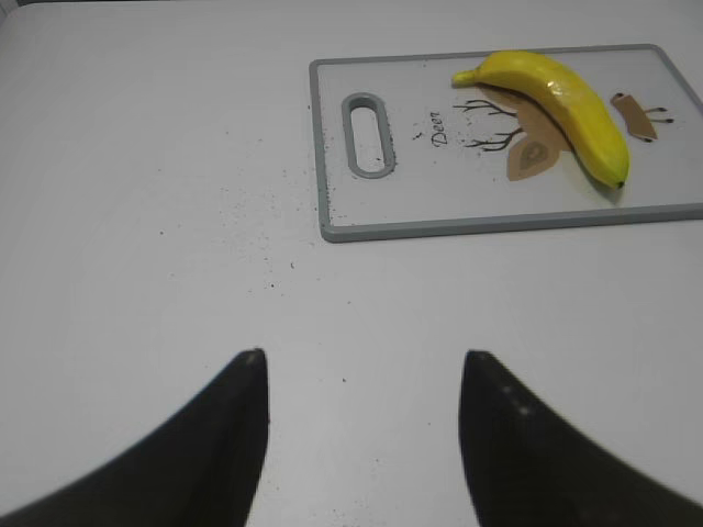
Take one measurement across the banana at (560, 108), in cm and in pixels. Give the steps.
True size ≈ 15.5 cm
Edges: (484, 60), (628, 152)
Apparent size = √((628 - 484)² + (152 - 60)²) = 171 px
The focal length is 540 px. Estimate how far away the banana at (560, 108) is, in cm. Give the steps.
Distance = focal length · true size / apparent size = 540 · 15.5 / 171 = 48.9 cm
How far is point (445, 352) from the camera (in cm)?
35.7
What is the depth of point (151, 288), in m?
0.394
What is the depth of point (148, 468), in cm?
7.3
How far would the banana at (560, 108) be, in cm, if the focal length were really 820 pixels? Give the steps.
Distance = focal length · true size / apparent size = 820 · 15.5 / 171 = 74.3 cm
